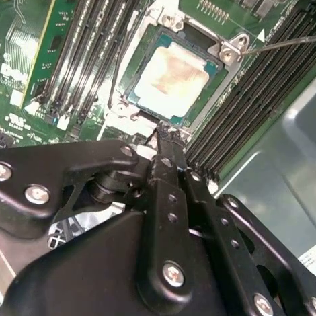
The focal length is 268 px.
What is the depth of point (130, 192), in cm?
11.4
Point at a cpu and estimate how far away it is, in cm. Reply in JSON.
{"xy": [170, 77], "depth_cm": 18.6}
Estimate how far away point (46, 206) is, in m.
0.068
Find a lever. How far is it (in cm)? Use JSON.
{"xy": [295, 40], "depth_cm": 17.3}
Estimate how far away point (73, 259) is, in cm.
6.1
